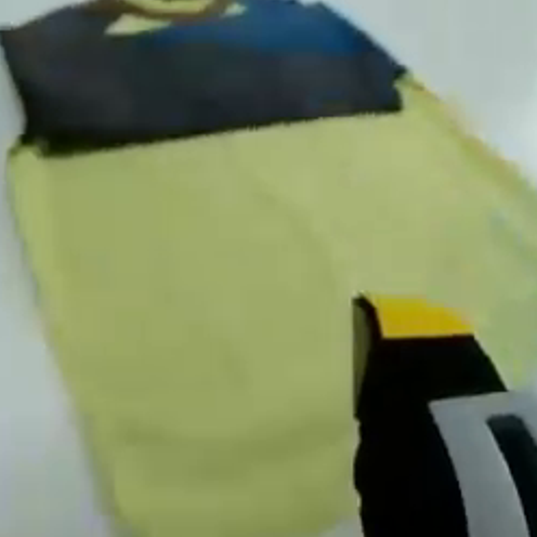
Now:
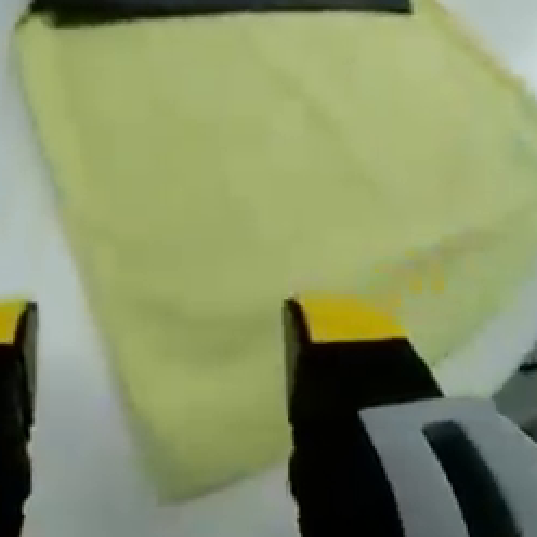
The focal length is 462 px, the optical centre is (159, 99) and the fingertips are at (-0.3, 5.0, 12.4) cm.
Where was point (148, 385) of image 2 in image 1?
[134, 493]
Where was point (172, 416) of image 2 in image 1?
[159, 522]
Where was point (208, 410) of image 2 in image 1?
[196, 517]
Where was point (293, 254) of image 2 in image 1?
[276, 381]
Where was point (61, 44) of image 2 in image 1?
[53, 176]
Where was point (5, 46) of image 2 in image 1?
out of view
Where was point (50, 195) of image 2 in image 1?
[43, 328]
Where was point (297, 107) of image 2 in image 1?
[284, 231]
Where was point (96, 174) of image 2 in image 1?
[87, 310]
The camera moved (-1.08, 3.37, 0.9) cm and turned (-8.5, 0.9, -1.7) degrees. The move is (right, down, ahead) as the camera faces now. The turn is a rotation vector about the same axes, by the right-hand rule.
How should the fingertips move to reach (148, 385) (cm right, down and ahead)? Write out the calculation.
In image 1: (134, 493)
Lens distortion: too large to triangulate
Estimated depth ≈ 13.7 cm
Right of the camera ≈ -0.4 cm
Down from the camera ≈ 9.8 cm
From the fingertips = (right, down, depth) − fingertips = (-0.4, 9.8, 13.7) − (-0.3, 5.0, 12.4) = (-0.1, 4.8, 1.3) cm
Is that point where the fingertips would close? no
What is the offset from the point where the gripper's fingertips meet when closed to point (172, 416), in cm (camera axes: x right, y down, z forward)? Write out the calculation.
In image 1: (159, 522)
Lens distortion: too large to triangulate
Estimated depth ≈ 13.0 cm
Right of the camera ≈ 0.4 cm
Down from the camera ≈ 10.8 cm
From the fingertips = (right, down, depth) − fingertips = (0.4, 10.8, 13.0) − (-0.3, 5.0, 12.4) = (0.7, 5.8, 0.6) cm
Is that point where the fingertips would close? no
